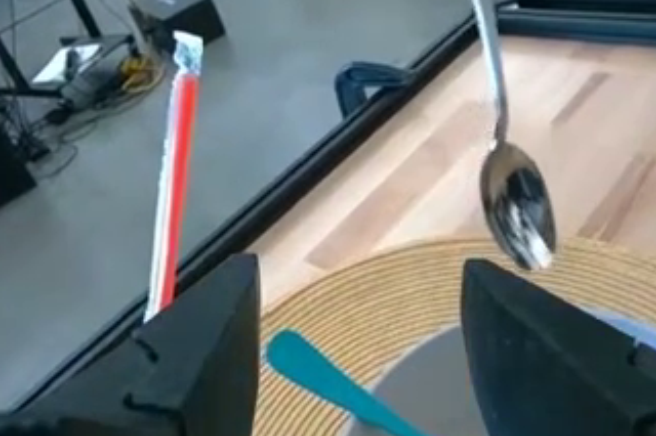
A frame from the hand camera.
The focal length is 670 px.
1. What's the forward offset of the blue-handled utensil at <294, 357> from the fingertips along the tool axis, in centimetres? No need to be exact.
For the fingertips to be even with the blue-handled utensil at <294, 357>, the arm must advance 16 centimetres.
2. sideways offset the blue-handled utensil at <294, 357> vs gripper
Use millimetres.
The left/right gap between the gripper fingers and the blue-handled utensil at <294, 357> measures 17 millimetres to the left.
